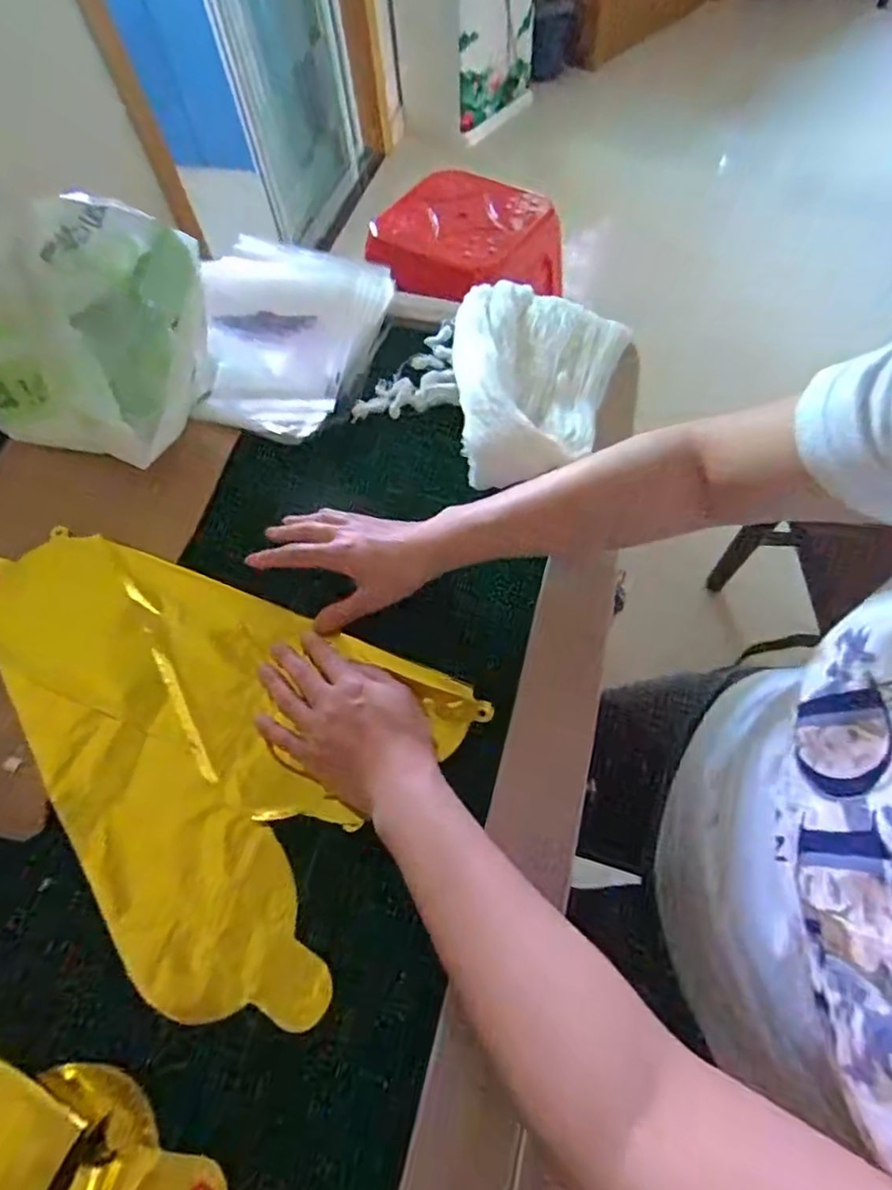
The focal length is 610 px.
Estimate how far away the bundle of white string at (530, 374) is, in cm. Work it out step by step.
Edge pixels: (507, 281), (507, 488)
True size ≈ 20.6 cm
Size in pixels = 488 - 281 = 207 px
Depth = focal length × true size / size in pixels = 610 × 20.6 / 207 = 60.7 cm
